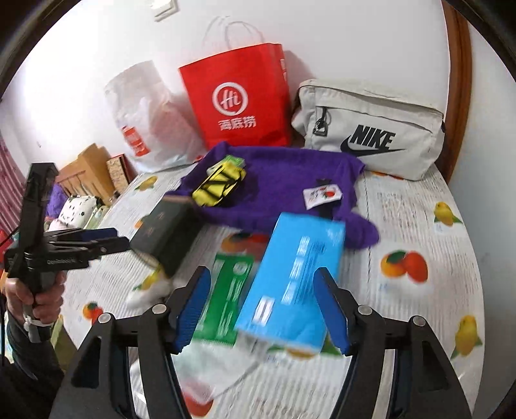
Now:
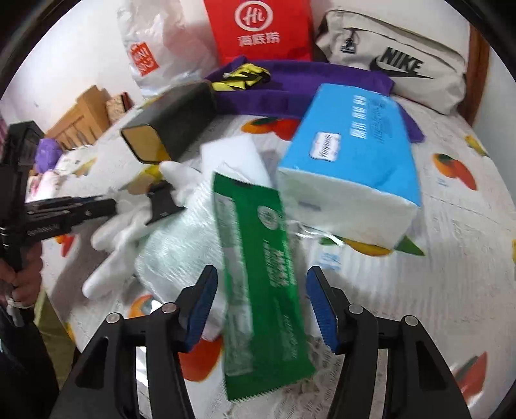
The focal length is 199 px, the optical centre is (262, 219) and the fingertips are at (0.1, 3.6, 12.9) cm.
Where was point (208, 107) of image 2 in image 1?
[194, 221]
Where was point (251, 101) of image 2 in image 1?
[228, 218]
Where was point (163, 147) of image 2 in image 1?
[162, 265]
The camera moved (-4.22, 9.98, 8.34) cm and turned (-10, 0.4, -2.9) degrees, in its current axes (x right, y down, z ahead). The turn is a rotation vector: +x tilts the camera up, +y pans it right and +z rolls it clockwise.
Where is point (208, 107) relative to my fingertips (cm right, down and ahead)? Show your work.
Match in image 1: (194, 221)
Lens distortion: too large to triangulate
Depth by eye ≈ 23.5 cm
Right of the camera ≈ -7.4 cm
Down from the camera ≈ -15.4 cm
Offset = (right, down, depth) - fingertips = (-7.4, -15.4, 23.5) - (0.1, 3.6, 12.9) = (-7.5, -19.0, 10.6) cm
Is that point where the fingertips would close? no
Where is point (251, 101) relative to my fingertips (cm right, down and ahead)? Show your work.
Match in image 1: (228, 218)
Lens distortion: too large to triangulate
Depth by eye ≈ 23.5 cm
Right of the camera ≈ -1.5 cm
Down from the camera ≈ -16.0 cm
Offset = (right, down, depth) - fingertips = (-1.5, -16.0, 23.5) - (0.1, 3.6, 12.9) = (-1.6, -19.6, 10.6) cm
Is that point where the fingertips would close? no
